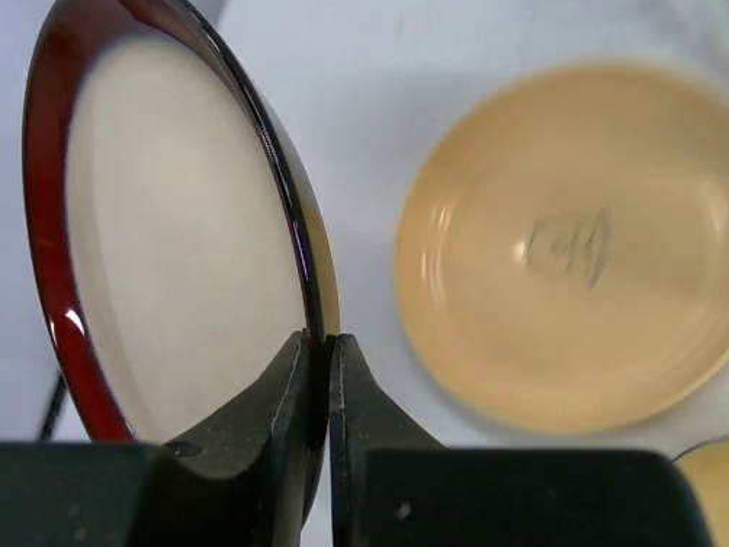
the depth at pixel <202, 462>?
6.9 cm, roughly.

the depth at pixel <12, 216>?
55.9 cm, roughly.

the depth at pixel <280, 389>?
10.5 cm, roughly.

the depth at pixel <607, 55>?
33.8 cm, roughly.

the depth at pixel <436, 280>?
36.1 cm, roughly.

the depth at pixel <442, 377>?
33.0 cm, roughly.

